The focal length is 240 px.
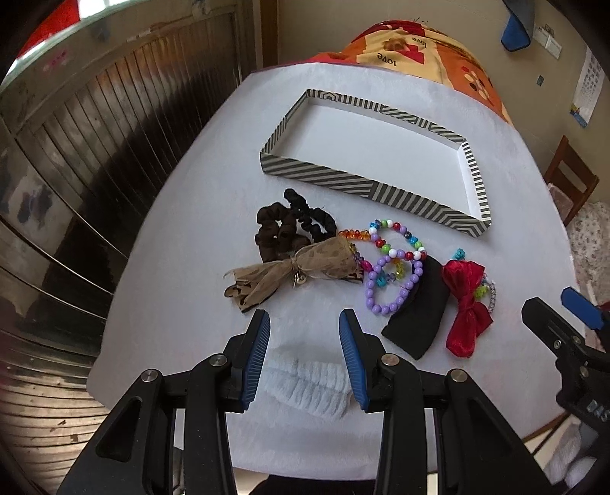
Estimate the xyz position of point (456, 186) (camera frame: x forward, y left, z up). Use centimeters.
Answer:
(32.4, -25.5, 11.6)

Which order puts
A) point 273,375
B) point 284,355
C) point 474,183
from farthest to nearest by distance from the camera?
point 474,183, point 284,355, point 273,375

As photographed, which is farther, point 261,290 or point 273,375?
point 261,290

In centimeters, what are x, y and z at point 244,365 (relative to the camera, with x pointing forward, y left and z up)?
(7.5, 2.2, -3.9)

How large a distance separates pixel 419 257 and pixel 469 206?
181 mm

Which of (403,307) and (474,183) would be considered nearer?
(403,307)

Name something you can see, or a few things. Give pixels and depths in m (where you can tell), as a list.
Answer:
- striped shallow tray (365, 189): 0.277 m
- tan gauze bow (305, 269): 0.220 m
- pale fluffy scrunchie (305, 384): 0.168 m
- black pouch (419, 316): 0.202 m
- dark slatted wall panel (95, 159)
- red bow (467, 305): 0.209 m

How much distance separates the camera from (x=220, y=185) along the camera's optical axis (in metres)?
0.295

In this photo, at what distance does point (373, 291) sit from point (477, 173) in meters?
0.288

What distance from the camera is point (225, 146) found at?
33.2 cm

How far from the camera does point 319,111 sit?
15.27 inches

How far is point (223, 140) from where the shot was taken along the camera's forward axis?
1.113ft

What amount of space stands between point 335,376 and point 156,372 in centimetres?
14.8

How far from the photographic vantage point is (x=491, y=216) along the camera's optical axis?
0.305 meters

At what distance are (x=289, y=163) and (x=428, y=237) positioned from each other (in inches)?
7.94

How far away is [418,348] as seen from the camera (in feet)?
0.630

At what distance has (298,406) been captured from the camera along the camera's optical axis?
158 mm

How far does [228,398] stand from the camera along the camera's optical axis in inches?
2.46
